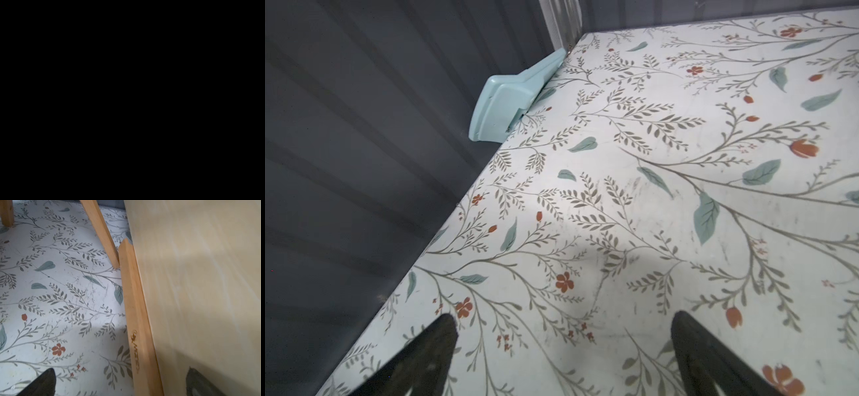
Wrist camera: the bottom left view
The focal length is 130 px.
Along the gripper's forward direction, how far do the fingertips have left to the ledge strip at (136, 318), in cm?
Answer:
Estimated 5.5 cm.
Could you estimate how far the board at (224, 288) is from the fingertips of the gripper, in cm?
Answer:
About 8.9 cm.
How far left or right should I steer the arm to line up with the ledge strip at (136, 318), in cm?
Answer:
Probably 1.3 cm right.
